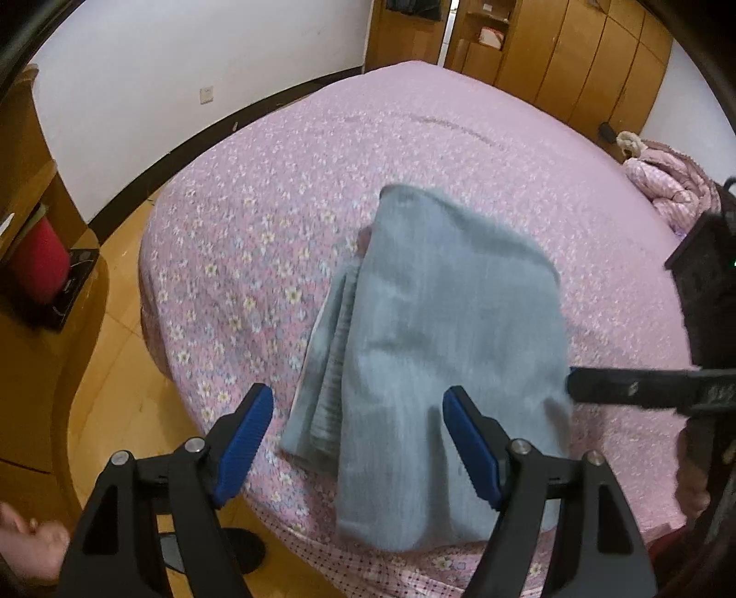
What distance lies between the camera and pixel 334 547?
134mm

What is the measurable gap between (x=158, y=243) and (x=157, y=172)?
1136 millimetres

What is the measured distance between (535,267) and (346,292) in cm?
14.1

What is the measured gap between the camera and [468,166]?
348 millimetres

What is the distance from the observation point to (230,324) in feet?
0.657

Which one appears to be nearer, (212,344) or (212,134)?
(212,344)

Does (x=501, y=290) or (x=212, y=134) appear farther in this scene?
(x=212, y=134)

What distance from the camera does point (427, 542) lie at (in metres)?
0.099

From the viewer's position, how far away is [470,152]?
381 mm

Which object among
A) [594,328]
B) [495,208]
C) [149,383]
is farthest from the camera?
[149,383]

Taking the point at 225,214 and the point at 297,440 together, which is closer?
the point at 297,440

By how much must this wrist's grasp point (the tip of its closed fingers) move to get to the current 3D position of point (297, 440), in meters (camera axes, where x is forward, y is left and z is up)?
(0.033, 0.038, -0.042)

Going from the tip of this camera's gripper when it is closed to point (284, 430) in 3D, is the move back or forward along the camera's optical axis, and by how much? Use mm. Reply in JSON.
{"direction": "forward", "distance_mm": 39}

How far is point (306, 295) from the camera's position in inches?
8.29

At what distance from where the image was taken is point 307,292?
0.212m

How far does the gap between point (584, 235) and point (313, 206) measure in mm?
380

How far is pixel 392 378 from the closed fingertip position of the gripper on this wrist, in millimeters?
18

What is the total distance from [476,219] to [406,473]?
165 mm

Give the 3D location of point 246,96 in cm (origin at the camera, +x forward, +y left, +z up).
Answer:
(104.6, 58.4, 115.2)

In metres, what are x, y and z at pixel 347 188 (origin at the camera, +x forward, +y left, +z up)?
(0.283, 0.012, 0.140)

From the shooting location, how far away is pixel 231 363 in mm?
192

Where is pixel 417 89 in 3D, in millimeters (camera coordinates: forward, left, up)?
(564, -158, 614)

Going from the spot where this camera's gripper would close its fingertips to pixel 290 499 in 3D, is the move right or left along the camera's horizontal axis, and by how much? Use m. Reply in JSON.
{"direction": "left", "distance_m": 0.043}

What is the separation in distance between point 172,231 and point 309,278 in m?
0.163

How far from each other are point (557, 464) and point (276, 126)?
0.498 m

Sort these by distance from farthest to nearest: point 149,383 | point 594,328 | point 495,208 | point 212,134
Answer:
point 212,134 > point 149,383 > point 495,208 > point 594,328

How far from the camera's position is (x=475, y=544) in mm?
126
